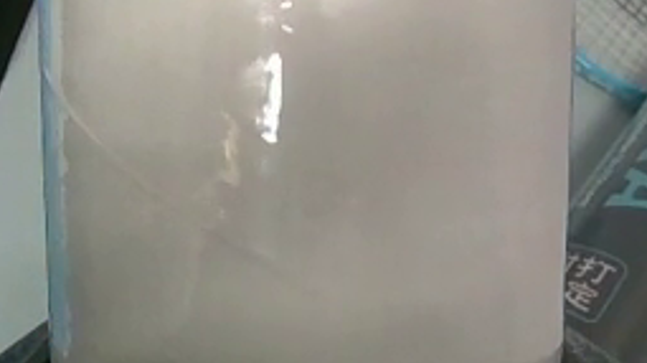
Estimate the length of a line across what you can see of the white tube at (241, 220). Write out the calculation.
Real span ≈ 5.4 cm
Edges: (52, 220), (562, 220)
Apparent span = 562 − 52 = 510 px
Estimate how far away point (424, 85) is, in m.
0.093
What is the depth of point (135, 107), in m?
0.095
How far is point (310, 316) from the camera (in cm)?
9.3
